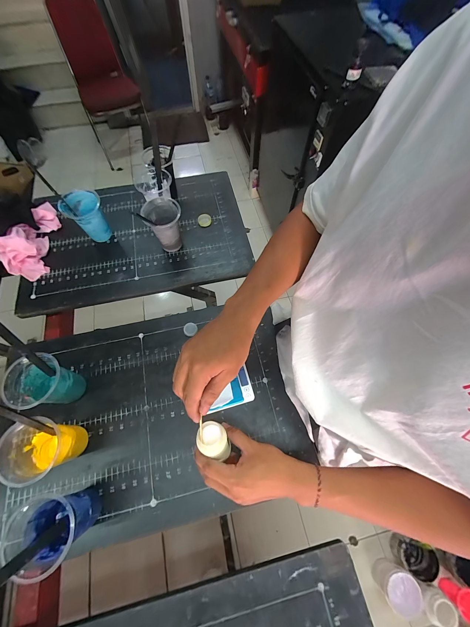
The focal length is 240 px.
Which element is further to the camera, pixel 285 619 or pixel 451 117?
pixel 285 619

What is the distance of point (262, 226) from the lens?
1673mm

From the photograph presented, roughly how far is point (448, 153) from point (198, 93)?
2.006m

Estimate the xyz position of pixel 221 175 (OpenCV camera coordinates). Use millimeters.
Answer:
(-43, -422, 742)

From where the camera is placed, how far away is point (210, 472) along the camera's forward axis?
0.331 m

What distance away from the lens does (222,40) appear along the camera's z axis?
1.096m

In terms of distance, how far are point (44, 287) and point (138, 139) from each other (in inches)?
83.04

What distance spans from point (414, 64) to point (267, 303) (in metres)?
0.257

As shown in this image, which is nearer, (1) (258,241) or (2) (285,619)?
(2) (285,619)

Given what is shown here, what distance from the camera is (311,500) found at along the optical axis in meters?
0.322

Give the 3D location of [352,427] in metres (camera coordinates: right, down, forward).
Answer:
(0.146, 0.142, 0.301)

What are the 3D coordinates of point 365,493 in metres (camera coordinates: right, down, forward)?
(0.162, 0.223, 0.300)

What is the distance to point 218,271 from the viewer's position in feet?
2.041

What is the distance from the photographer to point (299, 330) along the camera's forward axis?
361mm

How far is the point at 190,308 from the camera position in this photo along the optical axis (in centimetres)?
135.5

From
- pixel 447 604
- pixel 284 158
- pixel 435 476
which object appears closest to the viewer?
pixel 435 476

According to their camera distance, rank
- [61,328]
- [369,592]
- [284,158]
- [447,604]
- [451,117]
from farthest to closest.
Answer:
[284,158]
[369,592]
[447,604]
[61,328]
[451,117]

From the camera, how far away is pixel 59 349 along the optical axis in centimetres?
52.9

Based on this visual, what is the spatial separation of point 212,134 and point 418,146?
7.212 feet

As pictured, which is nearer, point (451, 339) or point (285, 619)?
point (451, 339)

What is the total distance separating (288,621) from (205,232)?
773 mm

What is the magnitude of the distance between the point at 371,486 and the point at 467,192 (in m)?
0.331

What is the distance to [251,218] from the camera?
1.658 m
